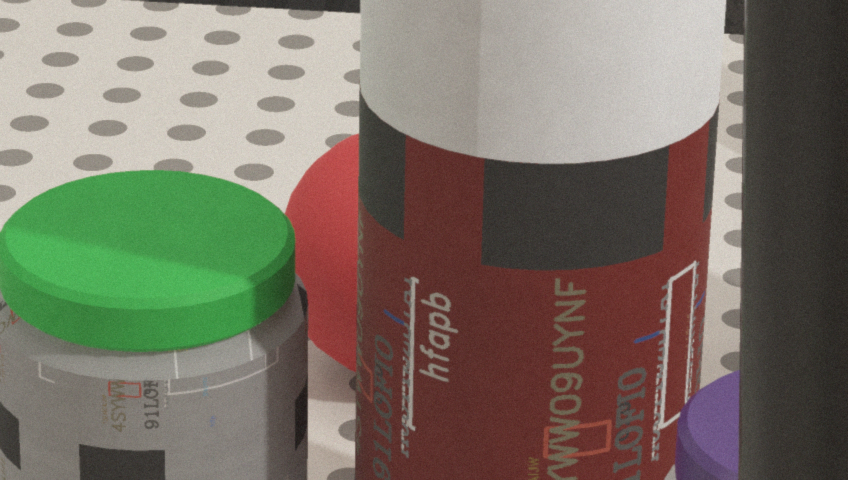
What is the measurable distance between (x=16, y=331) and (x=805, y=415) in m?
0.336

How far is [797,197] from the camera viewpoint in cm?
48.6

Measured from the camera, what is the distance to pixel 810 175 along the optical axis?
1.584 ft

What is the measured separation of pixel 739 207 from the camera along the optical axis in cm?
107.2

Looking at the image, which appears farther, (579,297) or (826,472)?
(579,297)

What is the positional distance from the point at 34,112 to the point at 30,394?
34.6 cm

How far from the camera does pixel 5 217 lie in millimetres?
1055

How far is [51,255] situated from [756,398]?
321mm

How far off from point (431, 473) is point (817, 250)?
1.031 feet

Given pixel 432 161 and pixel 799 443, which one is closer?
pixel 799 443

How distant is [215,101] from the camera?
113.9 centimetres

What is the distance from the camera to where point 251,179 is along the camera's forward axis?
3.556 feet

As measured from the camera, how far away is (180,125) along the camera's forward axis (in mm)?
1121

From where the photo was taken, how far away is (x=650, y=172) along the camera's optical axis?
0.753 m

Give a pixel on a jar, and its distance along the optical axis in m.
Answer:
(152, 333), 0.778 m

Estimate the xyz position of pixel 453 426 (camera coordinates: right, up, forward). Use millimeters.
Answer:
(7, -46, 781)

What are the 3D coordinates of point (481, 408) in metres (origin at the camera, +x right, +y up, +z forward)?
(0.014, -0.041, 0.776)

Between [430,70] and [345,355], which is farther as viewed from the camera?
[345,355]
